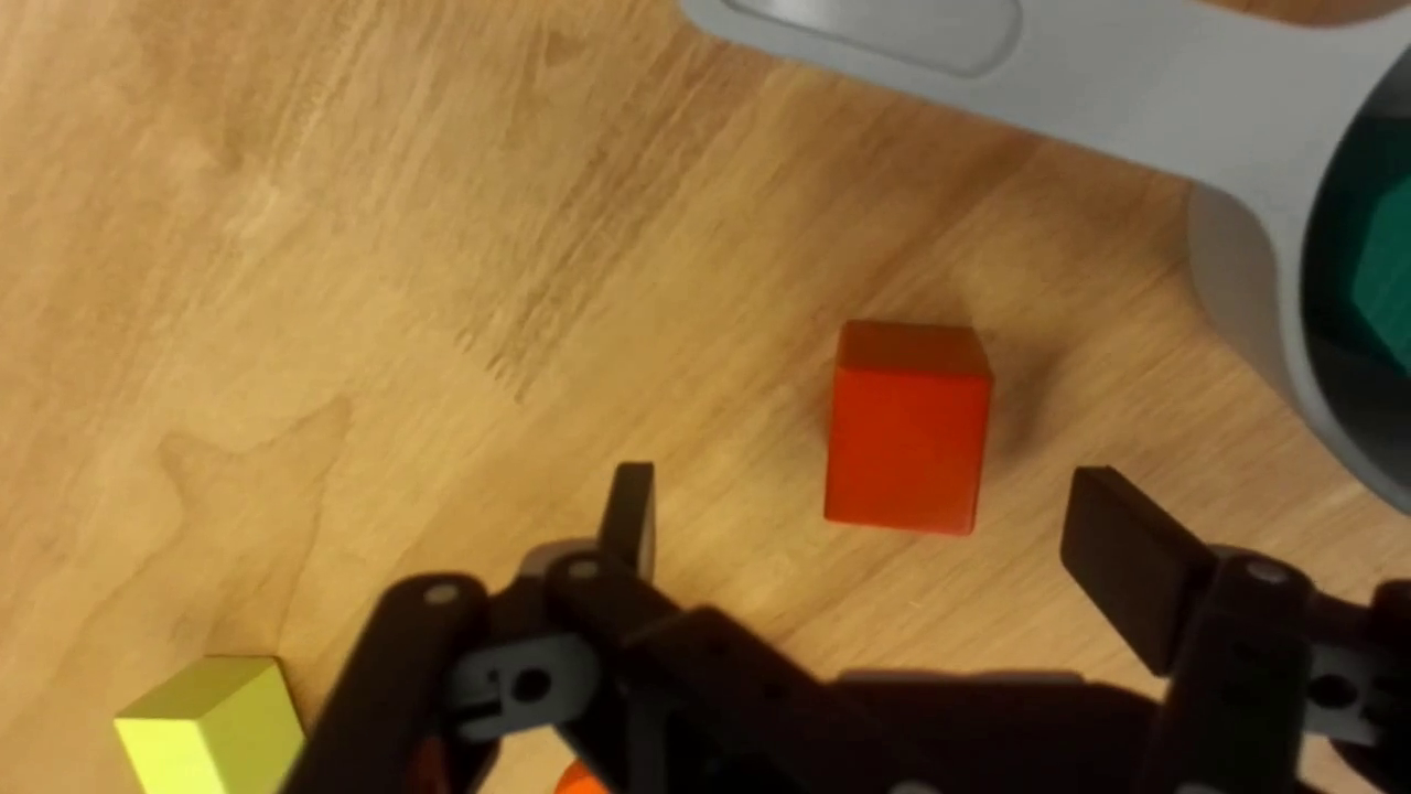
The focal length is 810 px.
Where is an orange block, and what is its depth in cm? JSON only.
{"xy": [907, 441], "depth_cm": 14.7}
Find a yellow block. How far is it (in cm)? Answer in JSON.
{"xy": [215, 728], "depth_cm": 22.3}
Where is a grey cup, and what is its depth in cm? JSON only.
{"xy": [1240, 265], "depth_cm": 12.1}
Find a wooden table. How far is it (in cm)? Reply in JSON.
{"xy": [441, 277], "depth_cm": 19.2}
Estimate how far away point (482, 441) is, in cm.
20.5
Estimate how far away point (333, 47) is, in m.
0.18
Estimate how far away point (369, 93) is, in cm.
18.0
